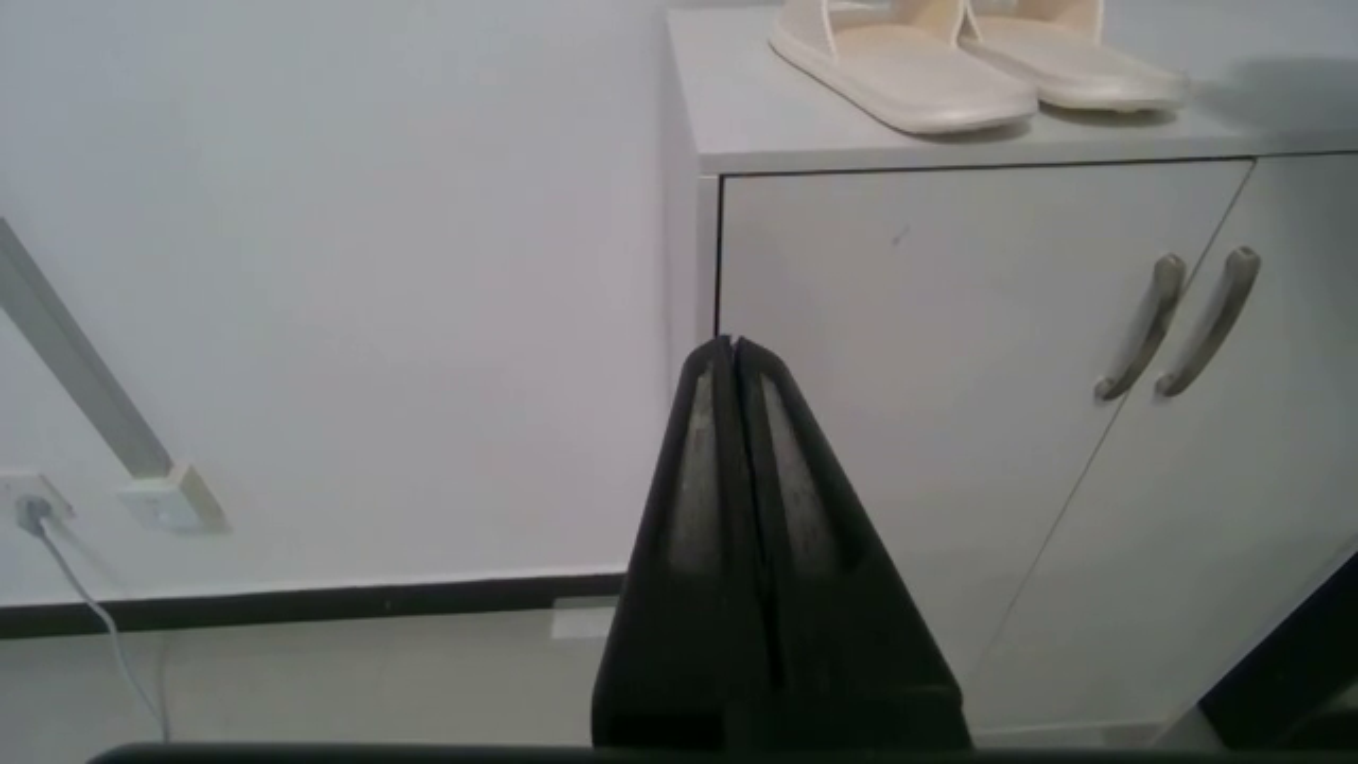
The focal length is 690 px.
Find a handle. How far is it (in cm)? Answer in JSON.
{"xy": [1242, 262], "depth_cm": 38.1}
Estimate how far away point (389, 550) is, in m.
0.947
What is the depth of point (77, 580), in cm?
92.1
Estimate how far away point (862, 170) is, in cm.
34.8
